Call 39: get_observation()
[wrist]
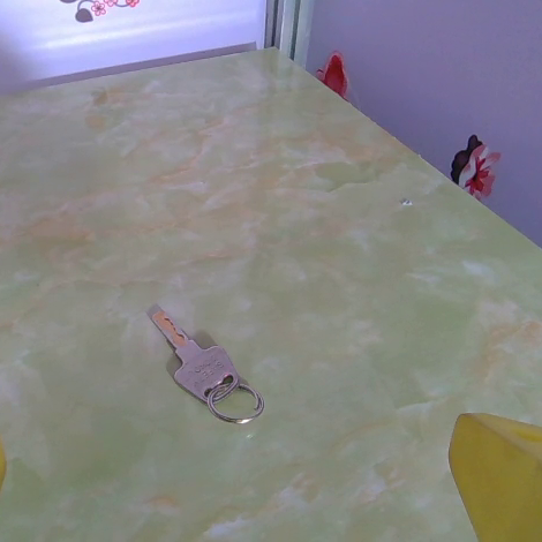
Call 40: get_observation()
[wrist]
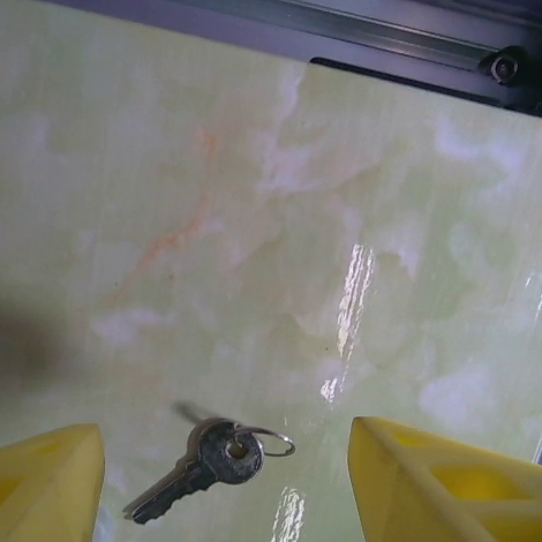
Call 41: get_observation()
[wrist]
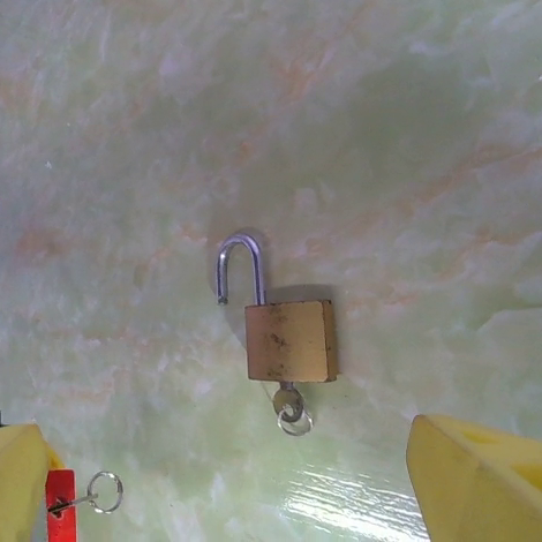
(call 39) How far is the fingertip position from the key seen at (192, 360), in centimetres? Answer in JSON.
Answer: {"result_cm": 9.9}
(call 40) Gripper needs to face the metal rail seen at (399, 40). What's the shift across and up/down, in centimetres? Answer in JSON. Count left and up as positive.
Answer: {"left_cm": -4.7, "up_cm": 7.7}
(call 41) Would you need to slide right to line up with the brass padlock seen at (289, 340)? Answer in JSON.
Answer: {"result": true}
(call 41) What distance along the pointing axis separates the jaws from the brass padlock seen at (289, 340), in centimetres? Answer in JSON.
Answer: {"result_cm": 11.6}
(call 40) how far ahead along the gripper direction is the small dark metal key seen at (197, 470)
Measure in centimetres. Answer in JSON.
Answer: {"result_cm": 2.2}
